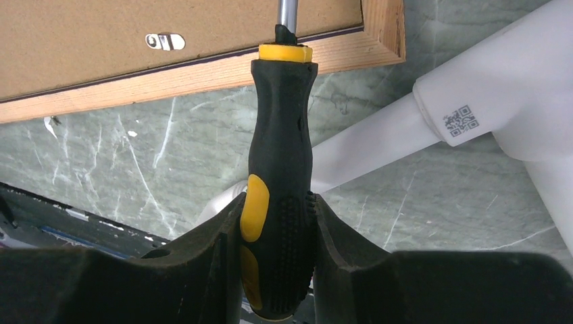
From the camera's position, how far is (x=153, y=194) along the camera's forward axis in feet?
0.859

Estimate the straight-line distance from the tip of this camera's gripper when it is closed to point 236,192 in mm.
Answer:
67

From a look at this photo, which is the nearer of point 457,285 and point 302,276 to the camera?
point 457,285

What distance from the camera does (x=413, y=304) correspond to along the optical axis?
3.2 cm

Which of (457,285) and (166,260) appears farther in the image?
(166,260)

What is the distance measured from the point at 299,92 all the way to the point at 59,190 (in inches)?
13.09

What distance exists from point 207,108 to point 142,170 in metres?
0.102

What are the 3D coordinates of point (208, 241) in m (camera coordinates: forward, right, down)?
(0.083, -0.024, 0.023)

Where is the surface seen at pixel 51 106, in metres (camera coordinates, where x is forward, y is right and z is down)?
(0.196, -0.162, -0.037)

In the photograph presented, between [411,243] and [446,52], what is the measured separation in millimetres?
134

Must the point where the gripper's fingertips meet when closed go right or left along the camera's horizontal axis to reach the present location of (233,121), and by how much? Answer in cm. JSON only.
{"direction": "left", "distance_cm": 3.1}

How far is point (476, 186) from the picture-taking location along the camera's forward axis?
0.542ft

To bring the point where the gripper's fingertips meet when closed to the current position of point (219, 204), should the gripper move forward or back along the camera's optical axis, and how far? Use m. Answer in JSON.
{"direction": "forward", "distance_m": 0.060}

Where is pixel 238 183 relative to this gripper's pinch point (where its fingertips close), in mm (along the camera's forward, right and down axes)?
(66, -33, -2)

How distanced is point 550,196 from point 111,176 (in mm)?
312

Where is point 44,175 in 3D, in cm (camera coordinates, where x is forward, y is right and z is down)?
(29.8, -25.4, 1.5)

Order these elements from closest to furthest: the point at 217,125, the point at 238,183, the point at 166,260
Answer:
1. the point at 166,260
2. the point at 217,125
3. the point at 238,183

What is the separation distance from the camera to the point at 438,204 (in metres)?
0.181

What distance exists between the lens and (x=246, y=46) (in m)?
0.144

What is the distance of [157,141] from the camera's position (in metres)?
0.217

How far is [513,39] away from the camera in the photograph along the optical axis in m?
0.101

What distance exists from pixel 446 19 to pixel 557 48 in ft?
0.136

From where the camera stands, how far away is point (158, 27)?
15.1 cm

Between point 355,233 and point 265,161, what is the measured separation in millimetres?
38

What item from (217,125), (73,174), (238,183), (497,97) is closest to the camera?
(497,97)

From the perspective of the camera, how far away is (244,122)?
0.603 feet

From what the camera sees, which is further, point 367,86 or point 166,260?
point 367,86
